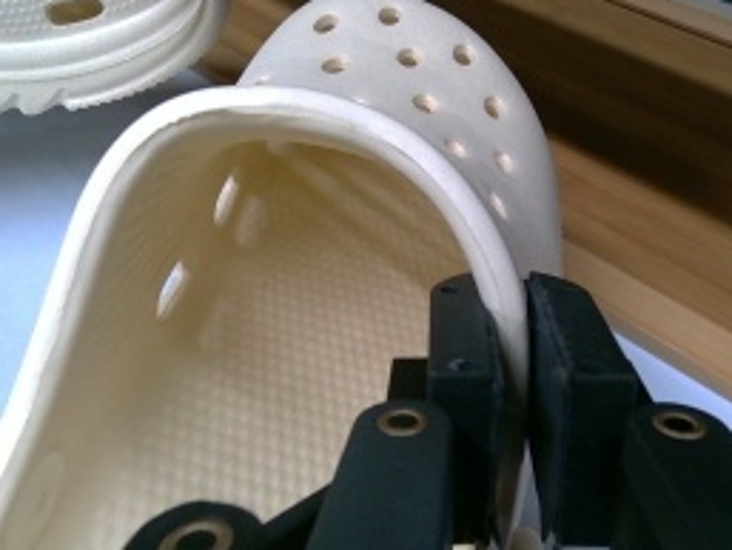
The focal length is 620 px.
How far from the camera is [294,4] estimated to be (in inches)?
15.13

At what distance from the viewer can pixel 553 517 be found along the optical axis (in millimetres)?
75

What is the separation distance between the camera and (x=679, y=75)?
0.31 metres

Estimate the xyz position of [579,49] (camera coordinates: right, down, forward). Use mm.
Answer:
(120, -126, 334)

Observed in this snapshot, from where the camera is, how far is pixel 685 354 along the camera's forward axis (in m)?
0.21

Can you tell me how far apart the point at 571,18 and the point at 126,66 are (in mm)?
248

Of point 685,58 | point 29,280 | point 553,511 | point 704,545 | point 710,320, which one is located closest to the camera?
point 704,545

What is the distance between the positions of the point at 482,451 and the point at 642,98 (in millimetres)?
285

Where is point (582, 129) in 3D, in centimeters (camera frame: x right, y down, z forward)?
(10.6, -7.1, 29.2)

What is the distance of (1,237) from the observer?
11.36 inches

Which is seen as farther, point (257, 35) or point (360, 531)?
point (257, 35)

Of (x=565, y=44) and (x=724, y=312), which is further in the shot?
(x=565, y=44)

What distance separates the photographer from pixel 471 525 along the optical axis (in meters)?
0.08

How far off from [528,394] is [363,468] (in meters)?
0.03

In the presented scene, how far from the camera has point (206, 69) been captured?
350 mm

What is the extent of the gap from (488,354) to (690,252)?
7.86 inches

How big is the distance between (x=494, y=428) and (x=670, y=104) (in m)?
0.28

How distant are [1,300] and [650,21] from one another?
36.1 centimetres

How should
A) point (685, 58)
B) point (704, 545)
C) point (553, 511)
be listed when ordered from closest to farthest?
1. point (704, 545)
2. point (553, 511)
3. point (685, 58)

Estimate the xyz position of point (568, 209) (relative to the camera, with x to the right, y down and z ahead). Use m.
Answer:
(0.088, -0.028, 0.260)

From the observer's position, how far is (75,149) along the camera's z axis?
1.057 feet

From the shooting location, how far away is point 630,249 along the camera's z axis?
0.24 meters
